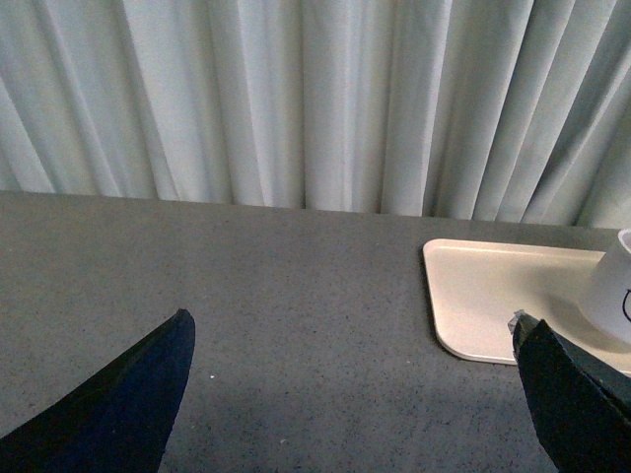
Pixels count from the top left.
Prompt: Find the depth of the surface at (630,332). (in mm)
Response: 366 mm from the camera.

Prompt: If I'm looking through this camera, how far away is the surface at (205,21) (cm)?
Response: Close to 54.8 cm.

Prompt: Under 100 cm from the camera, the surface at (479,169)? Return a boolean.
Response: True

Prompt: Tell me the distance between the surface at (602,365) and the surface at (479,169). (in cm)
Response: Just about 57.4 cm.

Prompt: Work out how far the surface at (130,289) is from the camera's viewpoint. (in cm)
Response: That's 49.0 cm.

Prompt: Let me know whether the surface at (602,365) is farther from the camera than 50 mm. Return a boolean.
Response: True

